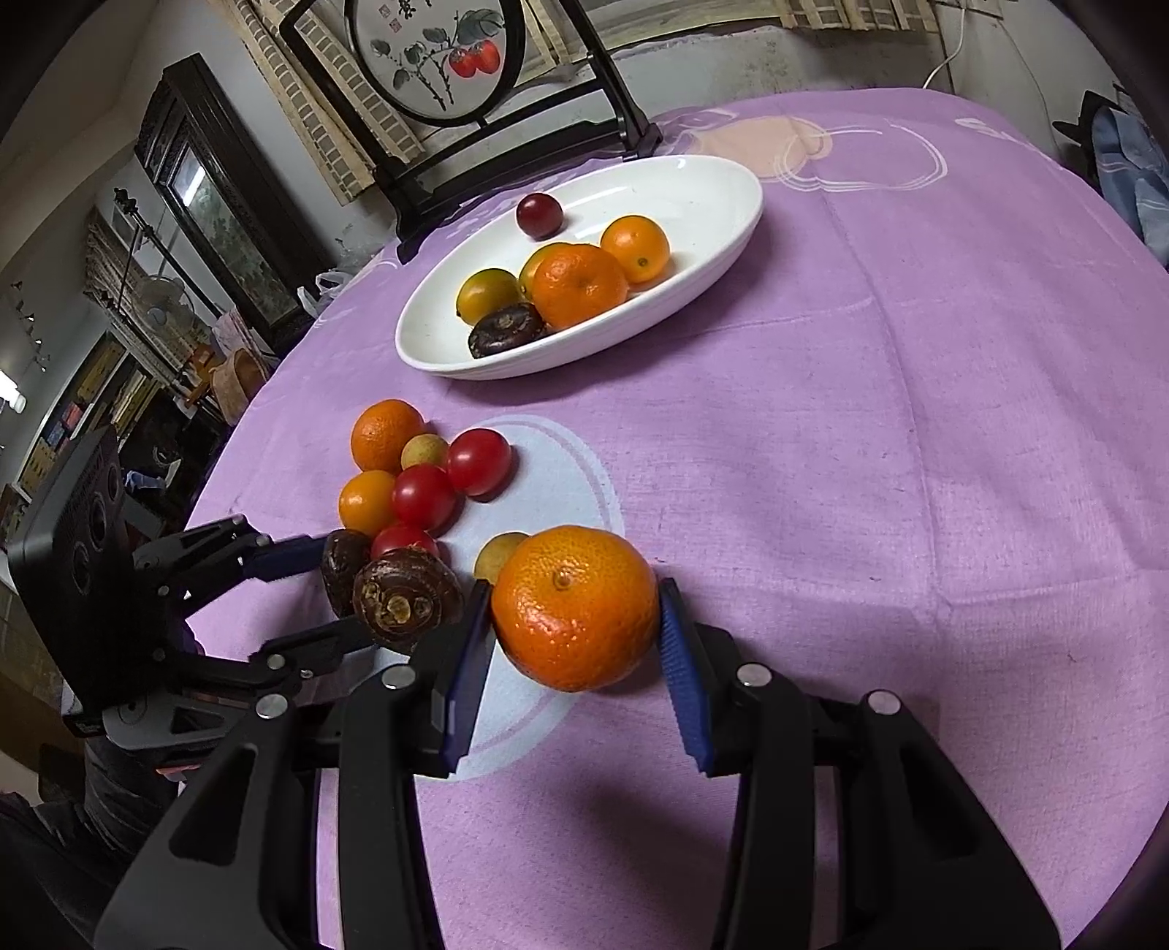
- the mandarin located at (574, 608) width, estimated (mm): 42
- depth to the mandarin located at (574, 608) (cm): 10.2
